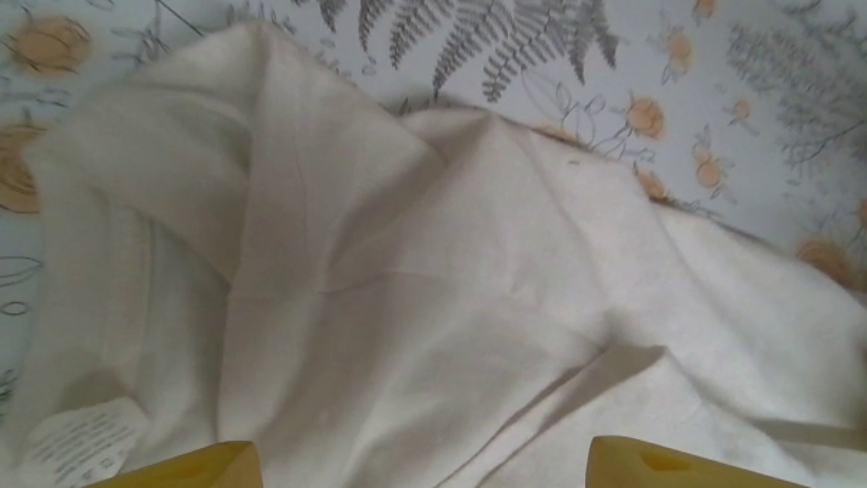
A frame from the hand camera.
Question: How far apart sideways are the gripper tips and the care label at pixel (76,448), and in what direction?
Answer: Left: 3.5 inches.

Question: Measured only along the gripper's pointing direction, how far away from the fingertips is the care label at pixel (76,448)?
Answer: 1.4 inches.

